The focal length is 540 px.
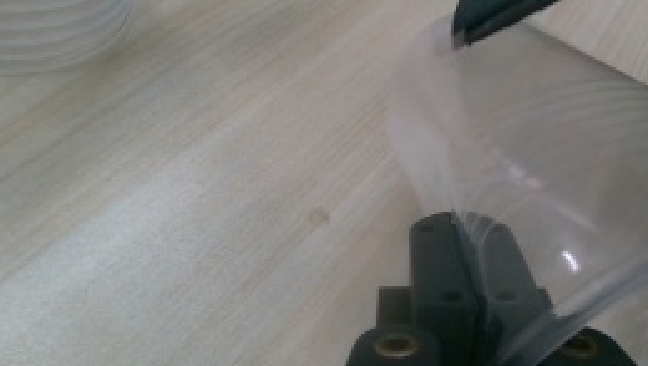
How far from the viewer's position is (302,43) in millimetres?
190

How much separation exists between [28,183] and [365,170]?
0.09 m

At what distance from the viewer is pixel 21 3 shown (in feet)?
0.43

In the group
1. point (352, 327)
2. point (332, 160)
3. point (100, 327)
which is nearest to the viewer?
point (100, 327)

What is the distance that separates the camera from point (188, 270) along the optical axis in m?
0.14

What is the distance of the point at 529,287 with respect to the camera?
0.254 feet

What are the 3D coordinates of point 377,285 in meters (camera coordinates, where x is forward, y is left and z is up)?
(0.153, -0.016, -0.029)

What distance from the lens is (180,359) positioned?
0.12m

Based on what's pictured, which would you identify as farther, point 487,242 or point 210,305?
point 210,305

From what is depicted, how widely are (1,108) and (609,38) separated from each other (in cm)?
27.7

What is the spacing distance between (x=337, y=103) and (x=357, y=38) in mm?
34

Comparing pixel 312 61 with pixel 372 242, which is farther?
pixel 312 61

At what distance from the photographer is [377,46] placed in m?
0.20

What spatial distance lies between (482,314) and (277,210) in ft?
0.28

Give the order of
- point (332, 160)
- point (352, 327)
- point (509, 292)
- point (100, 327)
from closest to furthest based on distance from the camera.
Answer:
point (509, 292) < point (100, 327) < point (352, 327) < point (332, 160)

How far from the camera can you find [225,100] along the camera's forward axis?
0.17 metres

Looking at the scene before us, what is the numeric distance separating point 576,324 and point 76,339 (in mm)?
102

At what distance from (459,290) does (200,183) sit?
0.09 meters

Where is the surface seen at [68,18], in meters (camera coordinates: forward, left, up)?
(0.141, 0.060, 0.039)

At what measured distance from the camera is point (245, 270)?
5.58 inches

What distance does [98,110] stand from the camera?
0.15m

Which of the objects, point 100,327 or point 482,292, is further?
point 100,327

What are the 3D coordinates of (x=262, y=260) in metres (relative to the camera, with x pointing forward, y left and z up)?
(0.145, 0.016, -0.020)
